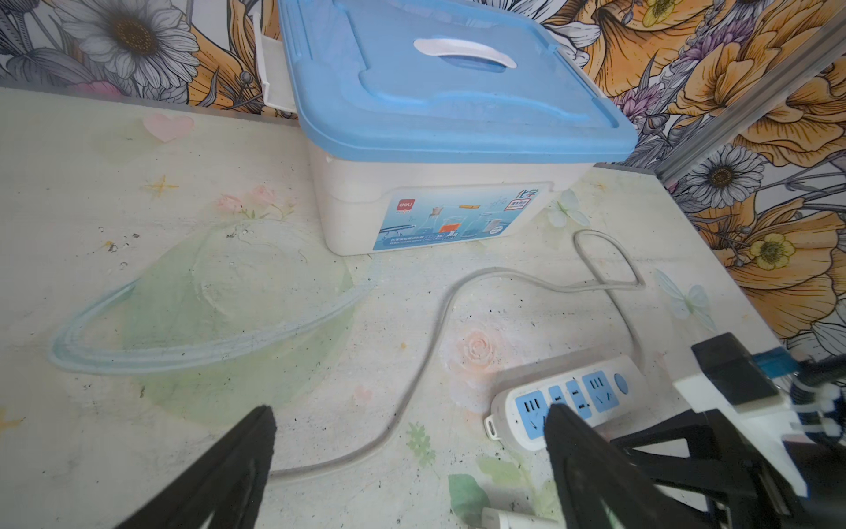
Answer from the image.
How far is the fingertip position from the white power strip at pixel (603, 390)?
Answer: 31.2 centimeters
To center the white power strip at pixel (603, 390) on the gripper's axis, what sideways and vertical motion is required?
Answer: right by 20.3 centimeters and down by 17.5 centimeters
